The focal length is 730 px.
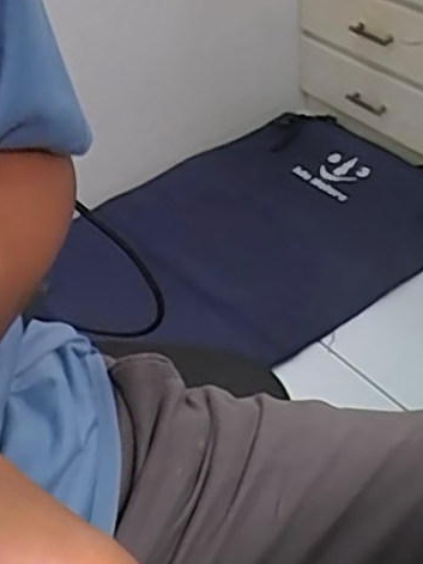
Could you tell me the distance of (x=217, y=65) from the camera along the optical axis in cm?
147.4

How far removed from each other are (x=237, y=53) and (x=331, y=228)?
39.9cm

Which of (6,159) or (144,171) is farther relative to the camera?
(144,171)

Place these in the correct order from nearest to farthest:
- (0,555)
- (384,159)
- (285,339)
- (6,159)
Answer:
(0,555) → (6,159) → (285,339) → (384,159)

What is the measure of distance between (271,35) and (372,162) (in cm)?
39.6

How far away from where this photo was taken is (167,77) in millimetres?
1513

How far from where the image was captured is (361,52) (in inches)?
62.35

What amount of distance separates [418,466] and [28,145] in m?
0.28

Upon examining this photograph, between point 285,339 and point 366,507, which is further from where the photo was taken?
point 285,339

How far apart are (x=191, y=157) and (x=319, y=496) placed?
4.229ft

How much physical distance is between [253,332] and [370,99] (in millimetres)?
642

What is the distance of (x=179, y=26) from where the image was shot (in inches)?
56.09

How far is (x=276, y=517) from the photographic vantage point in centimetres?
41.8

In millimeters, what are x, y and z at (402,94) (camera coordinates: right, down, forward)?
(394, -381, 1560)

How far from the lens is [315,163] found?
162.4 centimetres

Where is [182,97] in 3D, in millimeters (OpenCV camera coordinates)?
(-56, -365, 1546)

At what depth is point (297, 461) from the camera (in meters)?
0.43

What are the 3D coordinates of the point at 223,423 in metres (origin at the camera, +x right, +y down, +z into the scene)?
(0.008, 0.089, 0.454)

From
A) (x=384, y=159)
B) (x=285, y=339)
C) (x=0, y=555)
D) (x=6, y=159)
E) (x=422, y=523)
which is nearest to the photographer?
(x=0, y=555)

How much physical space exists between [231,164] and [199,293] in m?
0.45

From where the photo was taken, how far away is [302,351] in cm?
122.5

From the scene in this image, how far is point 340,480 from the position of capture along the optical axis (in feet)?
1.40

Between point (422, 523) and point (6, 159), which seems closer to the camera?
point (6, 159)
